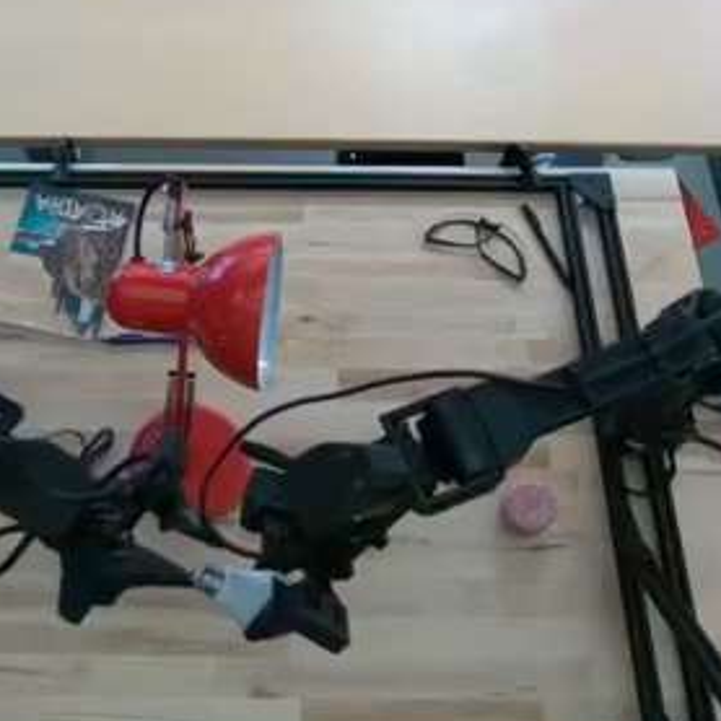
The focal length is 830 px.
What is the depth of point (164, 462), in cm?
62.4
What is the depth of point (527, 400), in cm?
61.8
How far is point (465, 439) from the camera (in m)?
0.605
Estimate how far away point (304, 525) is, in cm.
65.3
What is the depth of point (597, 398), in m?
0.613
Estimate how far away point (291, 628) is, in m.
0.608
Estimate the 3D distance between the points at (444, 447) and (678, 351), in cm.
19.0
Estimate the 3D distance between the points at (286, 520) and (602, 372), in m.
0.263
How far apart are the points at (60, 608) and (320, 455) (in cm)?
26.1
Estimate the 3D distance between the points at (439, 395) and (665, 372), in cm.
16.6
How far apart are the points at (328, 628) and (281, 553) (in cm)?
13.2
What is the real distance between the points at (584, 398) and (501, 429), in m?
0.068
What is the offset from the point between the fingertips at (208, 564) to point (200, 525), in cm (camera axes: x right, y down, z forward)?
-0.5, -3.9, -2.1
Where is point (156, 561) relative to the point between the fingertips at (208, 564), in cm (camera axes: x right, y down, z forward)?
-4.4, -0.1, 0.3
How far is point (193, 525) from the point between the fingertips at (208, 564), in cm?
5.5
